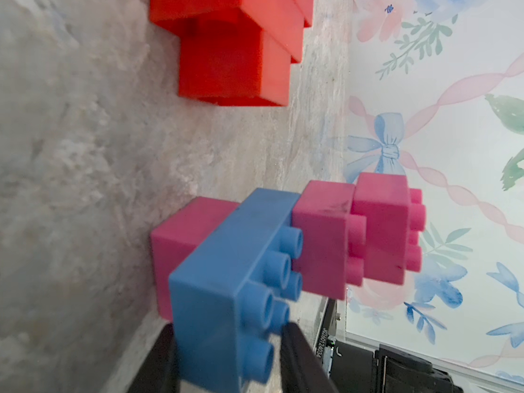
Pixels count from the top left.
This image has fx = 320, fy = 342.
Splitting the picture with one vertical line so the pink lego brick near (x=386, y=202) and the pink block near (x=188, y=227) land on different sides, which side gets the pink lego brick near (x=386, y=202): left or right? right
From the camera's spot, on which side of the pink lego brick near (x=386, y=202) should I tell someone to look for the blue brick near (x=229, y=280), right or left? left
